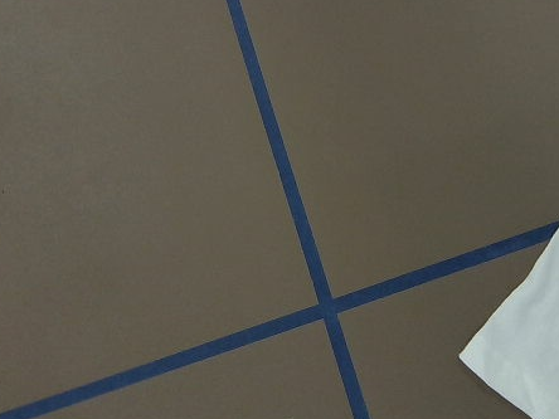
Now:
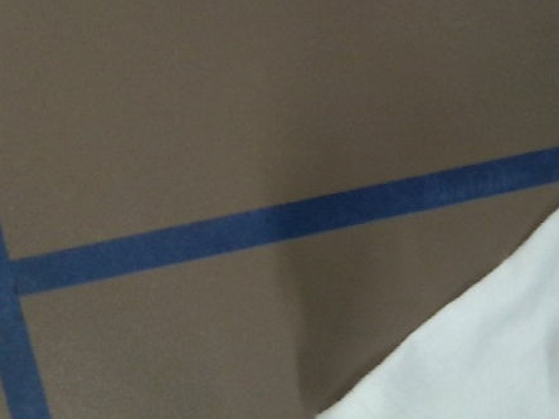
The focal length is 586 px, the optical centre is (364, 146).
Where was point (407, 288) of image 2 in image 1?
[487, 293]
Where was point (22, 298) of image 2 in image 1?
[338, 314]
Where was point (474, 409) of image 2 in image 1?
[526, 344]
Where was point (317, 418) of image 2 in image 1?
[460, 354]
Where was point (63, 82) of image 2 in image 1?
[346, 229]
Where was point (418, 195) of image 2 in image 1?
[484, 254]
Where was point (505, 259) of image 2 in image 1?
[526, 276]
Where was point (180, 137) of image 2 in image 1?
[389, 243]
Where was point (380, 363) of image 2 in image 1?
[482, 327]
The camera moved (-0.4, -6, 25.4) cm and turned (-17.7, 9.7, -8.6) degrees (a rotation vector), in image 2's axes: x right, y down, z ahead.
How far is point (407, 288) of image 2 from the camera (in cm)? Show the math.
Match in image 1: (487, 293)
Lens distortion: small
Without the rotation = (487, 293) rotated by (17.7, -9.7, 8.6) degrees = (375, 117)
Shift in y = 117 - 288 = -171 px
Pixels from centre = 117 - 146 = -29 px
Depth = (focal length * move down - pixels from centre * move ahead) / shift = (586 * (-6) - (-29) * 25.4) / (-171) = (-3516 - (-736.6)) / (-171) = -2779.4 / (-171) = 16.3 cm
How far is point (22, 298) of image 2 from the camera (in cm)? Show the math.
Match in image 1: (338, 314)
Lens distortion: small
Without the rotation = (338, 314) rotated by (17.7, -9.7, 8.6) degrees = (228, 117)
Shift in x = 228 - 22 = 206 px
Pixels from centre = 228 - 364 = -136 px
Depth = (focal length * move right - pixels from centre * move ahead) / shift = (586 * (-0.4) - (-136) * 25.4) / 206 = (-234.4 - (-3454.4)) / 206 = 3220 / 206 = 15.6 cm
